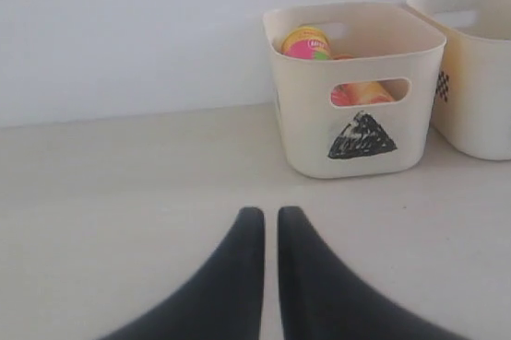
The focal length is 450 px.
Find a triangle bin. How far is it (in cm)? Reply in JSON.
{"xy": [301, 123], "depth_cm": 46.7}
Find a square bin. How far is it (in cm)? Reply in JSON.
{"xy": [482, 108], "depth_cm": 48.1}
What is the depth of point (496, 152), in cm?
50.2
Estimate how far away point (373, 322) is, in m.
0.063
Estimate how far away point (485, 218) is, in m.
0.432
